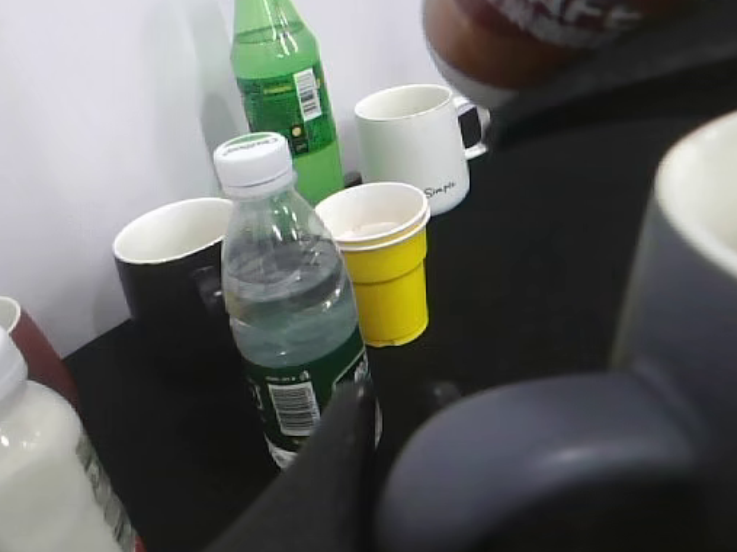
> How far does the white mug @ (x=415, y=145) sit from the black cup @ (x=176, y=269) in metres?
0.236
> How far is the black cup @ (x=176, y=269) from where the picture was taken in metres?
0.415
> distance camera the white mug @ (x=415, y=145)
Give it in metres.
0.569
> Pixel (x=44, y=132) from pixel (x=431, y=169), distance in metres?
0.284
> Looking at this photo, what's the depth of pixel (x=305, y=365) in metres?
0.321
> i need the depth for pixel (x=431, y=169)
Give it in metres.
0.579
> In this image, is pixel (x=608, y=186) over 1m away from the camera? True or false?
false
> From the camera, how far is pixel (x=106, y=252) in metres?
0.517
